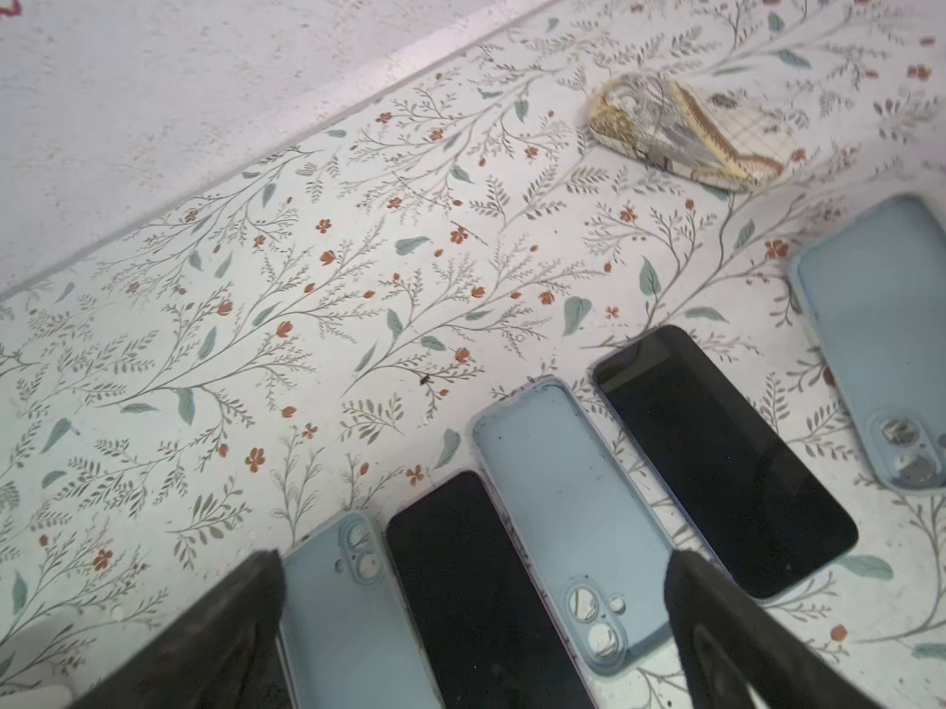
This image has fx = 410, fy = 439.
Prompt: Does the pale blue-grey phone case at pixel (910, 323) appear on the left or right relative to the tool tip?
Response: right

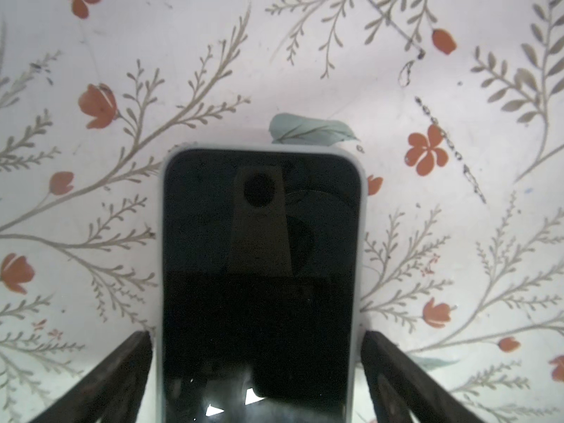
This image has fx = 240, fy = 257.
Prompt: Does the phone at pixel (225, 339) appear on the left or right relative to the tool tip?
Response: left

